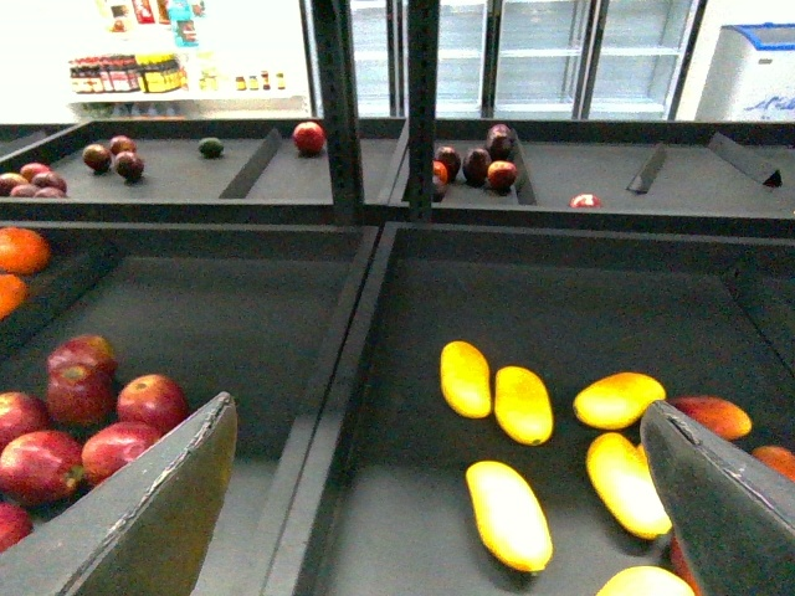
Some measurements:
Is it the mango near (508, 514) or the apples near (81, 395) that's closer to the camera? mango
